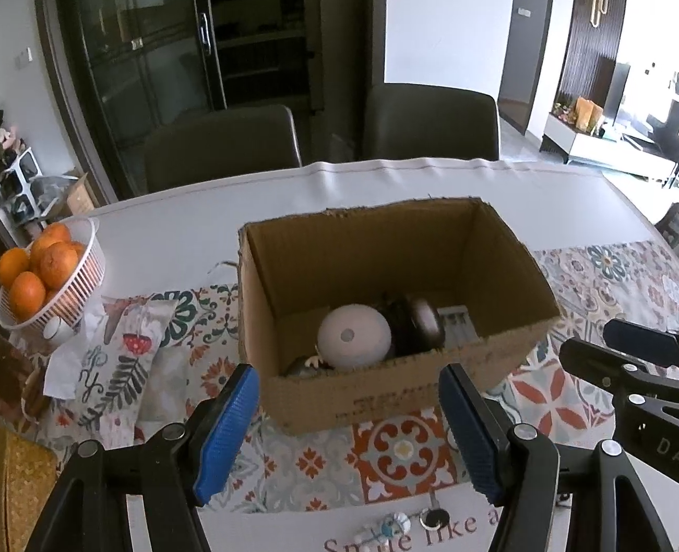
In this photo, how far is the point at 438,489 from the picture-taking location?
0.25 metres

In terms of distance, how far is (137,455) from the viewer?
0.07 meters

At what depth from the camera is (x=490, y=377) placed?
26.2 centimetres

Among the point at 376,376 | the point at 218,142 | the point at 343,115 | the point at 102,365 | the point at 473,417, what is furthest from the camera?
the point at 343,115

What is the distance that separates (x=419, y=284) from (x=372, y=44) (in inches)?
47.70

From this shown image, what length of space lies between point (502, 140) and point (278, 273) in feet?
9.44

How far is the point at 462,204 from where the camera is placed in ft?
0.95

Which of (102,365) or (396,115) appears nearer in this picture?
(102,365)

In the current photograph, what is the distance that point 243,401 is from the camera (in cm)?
9.7

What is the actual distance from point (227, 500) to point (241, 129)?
0.65 m

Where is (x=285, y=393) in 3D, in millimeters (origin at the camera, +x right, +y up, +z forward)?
(-35, -74, 191)

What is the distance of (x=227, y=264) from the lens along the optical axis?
0.45 meters

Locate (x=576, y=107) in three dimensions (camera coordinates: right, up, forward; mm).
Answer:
(1903, 1390, 1799)

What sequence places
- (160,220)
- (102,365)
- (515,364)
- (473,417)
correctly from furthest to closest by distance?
1. (160,220)
2. (102,365)
3. (515,364)
4. (473,417)

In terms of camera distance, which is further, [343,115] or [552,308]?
[343,115]

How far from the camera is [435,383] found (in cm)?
23.1

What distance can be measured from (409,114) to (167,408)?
0.81 m

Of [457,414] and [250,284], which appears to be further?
[250,284]

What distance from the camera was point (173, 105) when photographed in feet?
4.10

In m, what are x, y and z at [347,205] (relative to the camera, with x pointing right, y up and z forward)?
(0.013, 0.119, 0.534)

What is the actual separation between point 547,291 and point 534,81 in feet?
10.11

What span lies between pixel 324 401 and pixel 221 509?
0.18 metres

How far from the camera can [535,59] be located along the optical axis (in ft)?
7.14
